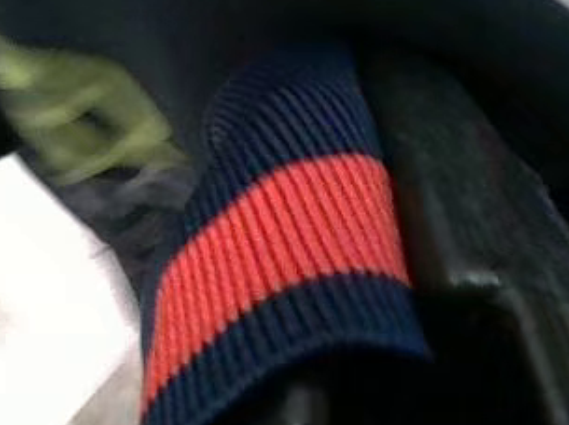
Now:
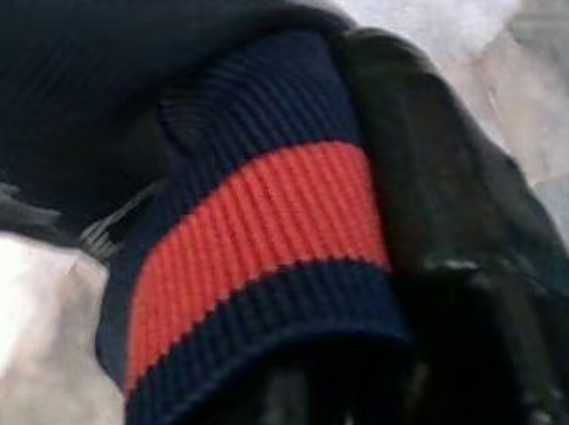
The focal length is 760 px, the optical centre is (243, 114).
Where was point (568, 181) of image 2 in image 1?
out of view
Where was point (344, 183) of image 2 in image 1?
moved
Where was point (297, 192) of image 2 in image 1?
moved
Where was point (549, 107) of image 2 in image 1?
out of view
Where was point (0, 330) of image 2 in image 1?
[118, 330]
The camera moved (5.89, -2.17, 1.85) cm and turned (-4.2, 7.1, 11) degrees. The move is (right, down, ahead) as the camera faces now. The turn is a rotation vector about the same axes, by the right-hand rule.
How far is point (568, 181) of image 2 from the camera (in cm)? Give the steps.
In image 1: out of view, so can't triangulate
Depth by eye ~ 69.6 cm
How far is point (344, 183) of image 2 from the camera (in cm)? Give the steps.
In image 1: it moved, so can't triangulate
Depth by eye ~ 6.3 cm
